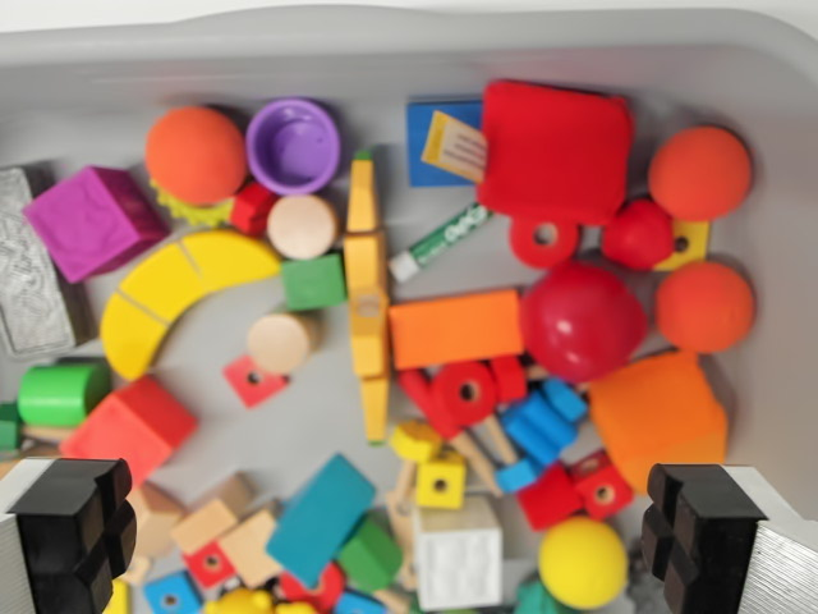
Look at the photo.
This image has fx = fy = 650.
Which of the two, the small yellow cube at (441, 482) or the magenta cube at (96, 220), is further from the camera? The small yellow cube
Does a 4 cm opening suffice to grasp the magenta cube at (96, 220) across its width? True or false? False
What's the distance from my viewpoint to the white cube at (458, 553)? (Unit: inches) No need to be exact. 17 in
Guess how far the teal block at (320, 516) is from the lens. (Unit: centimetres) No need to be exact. 46 cm
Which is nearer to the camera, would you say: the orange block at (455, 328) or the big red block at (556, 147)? The big red block
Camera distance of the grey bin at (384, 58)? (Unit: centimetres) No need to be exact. 34 cm
